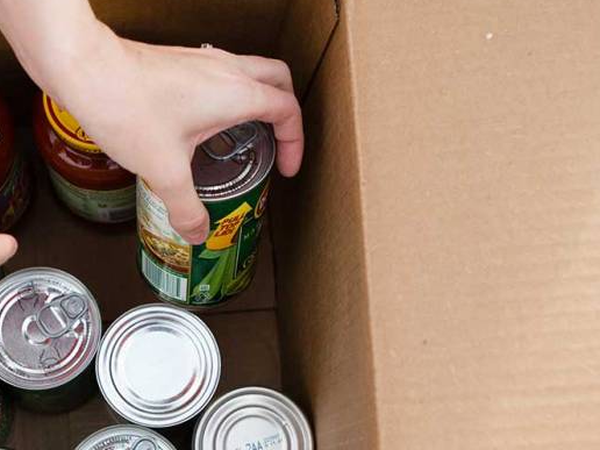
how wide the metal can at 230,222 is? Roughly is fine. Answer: Roughly 8 centimeters.
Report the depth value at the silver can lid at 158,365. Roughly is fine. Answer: Approximately 75 centimeters.
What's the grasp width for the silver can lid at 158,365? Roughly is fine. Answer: I'd estimate 7 centimeters.
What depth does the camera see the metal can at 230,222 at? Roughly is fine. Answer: Close to 73 centimeters.
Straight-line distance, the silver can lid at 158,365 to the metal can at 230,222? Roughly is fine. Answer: I'd say 10 centimeters.
